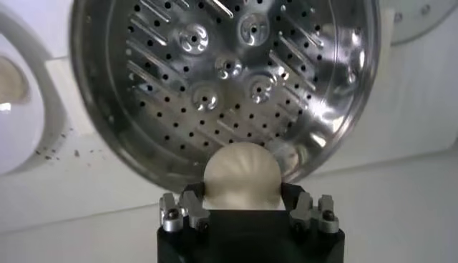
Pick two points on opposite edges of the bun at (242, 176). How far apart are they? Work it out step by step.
True size ≈ 7.7 cm
Edge pixels: (203, 176), (281, 176)
Apparent size = 281 - 203 = 78 px
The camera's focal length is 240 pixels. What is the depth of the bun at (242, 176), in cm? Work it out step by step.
Depth = focal length * true size / apparent size = 240 * 7.7 / 78 = 23.7 cm
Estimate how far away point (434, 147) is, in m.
0.58
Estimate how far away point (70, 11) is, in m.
0.19
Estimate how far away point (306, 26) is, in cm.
29.0
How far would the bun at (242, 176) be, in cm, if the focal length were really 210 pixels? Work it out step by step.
Depth = focal length * true size / apparent size = 210 * 7.7 / 78 = 20.7 cm
